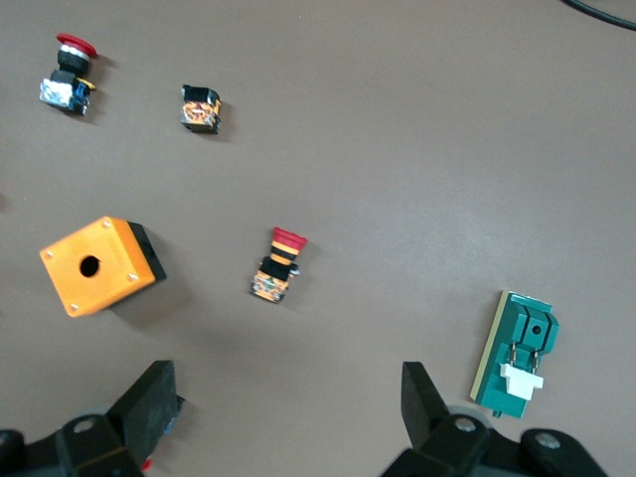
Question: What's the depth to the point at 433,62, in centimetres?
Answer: Around 42.7 cm.

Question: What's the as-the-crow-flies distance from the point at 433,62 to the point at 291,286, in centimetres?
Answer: My estimate is 29.5 cm.

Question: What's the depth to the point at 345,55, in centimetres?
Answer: 43.2 cm.

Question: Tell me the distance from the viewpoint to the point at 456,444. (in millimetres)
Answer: The point at 456,444 sits about 98 mm away.

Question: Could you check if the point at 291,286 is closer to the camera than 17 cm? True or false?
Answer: False

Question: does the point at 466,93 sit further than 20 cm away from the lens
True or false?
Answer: True

